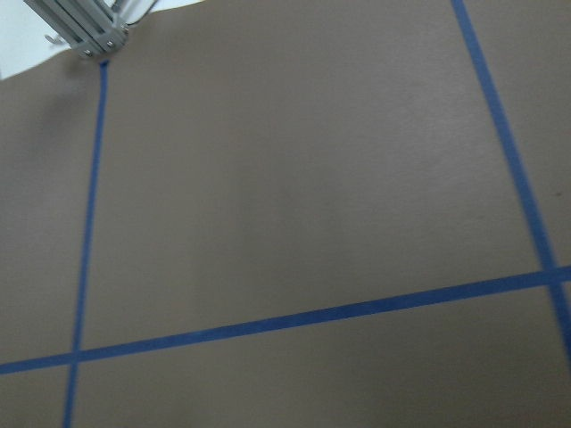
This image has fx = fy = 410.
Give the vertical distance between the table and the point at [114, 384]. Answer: 0.0 cm
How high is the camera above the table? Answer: 32.2 cm
